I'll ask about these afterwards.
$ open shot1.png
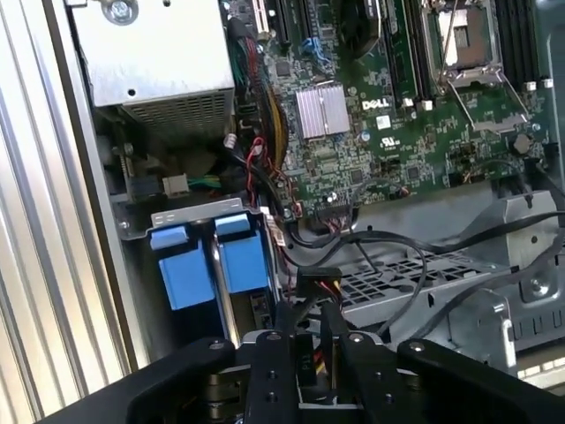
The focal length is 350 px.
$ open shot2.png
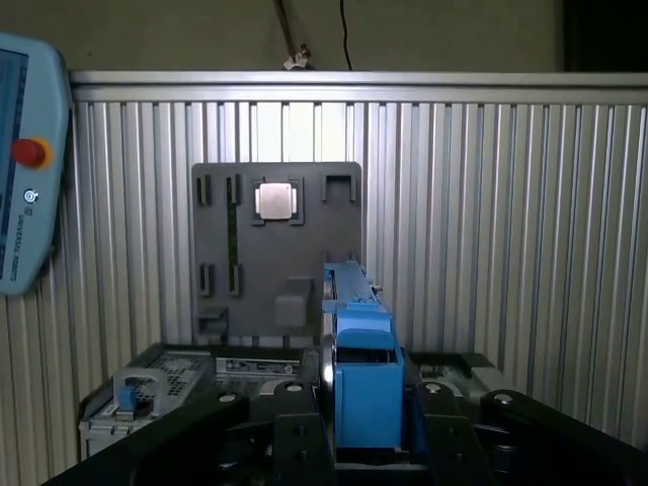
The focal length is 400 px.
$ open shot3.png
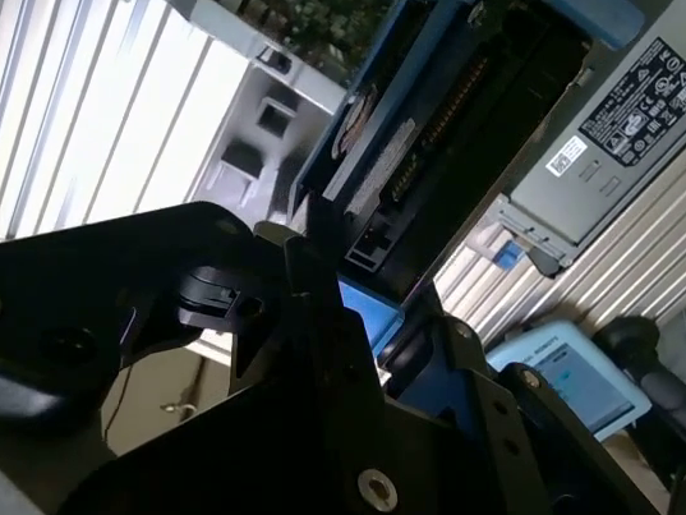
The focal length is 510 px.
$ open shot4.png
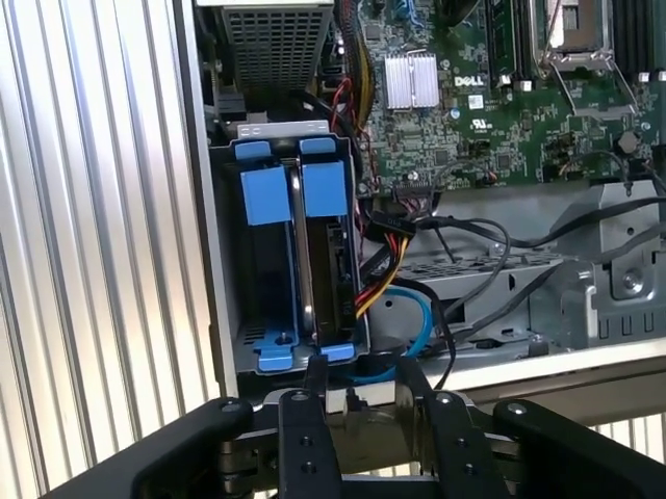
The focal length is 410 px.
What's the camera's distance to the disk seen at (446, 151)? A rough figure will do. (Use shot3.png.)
Around 12 centimeters.
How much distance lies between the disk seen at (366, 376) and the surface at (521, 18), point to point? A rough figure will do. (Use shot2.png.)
138 centimeters or so.
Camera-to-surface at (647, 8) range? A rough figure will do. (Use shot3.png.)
Around 30 centimeters.
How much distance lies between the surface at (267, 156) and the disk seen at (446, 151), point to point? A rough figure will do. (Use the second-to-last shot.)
Straight line: 38 centimeters.
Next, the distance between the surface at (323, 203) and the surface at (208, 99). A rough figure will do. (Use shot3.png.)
~35 centimeters
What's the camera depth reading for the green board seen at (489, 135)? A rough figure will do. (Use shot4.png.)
Roughly 36 centimeters.
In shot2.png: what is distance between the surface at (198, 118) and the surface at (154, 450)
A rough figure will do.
They're about 46 centimeters apart.
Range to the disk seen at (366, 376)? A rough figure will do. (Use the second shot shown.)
I'd say 12 centimeters.
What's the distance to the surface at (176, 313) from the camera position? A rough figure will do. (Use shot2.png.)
Roughly 51 centimeters.
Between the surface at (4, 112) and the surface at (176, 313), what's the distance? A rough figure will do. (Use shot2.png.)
It comes to 30 centimeters.
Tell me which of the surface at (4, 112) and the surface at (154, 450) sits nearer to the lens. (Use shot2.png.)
The nearer one is the surface at (154, 450).
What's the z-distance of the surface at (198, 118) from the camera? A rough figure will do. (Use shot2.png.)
It's 48 centimeters away.
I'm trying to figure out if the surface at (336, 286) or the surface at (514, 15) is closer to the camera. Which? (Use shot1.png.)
The surface at (336, 286) is in front.
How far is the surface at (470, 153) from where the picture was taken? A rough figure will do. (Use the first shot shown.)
The surface at (470, 153) sits about 35 centimeters away.
